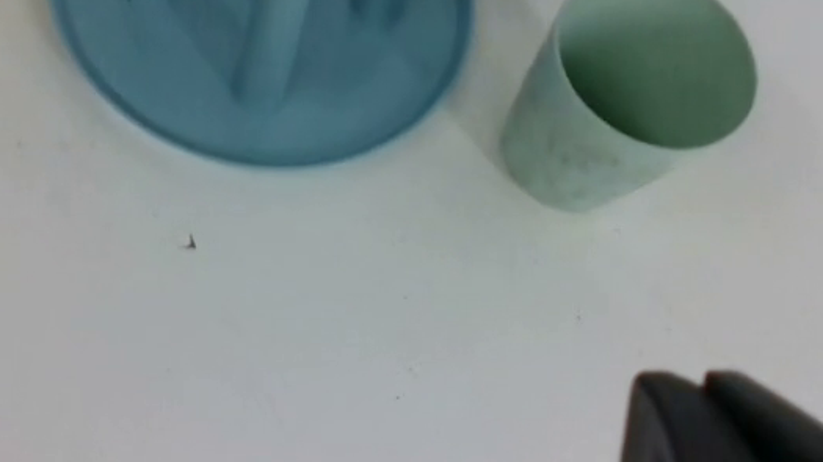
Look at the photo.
In which horizontal direction must the pale mint-green speckled plastic tumbler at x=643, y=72 be translated to be centred in the frame?
Answer:
Left
Is the width of the pale mint-green speckled plastic tumbler smaller than 20 centimetres?
Answer:
Yes
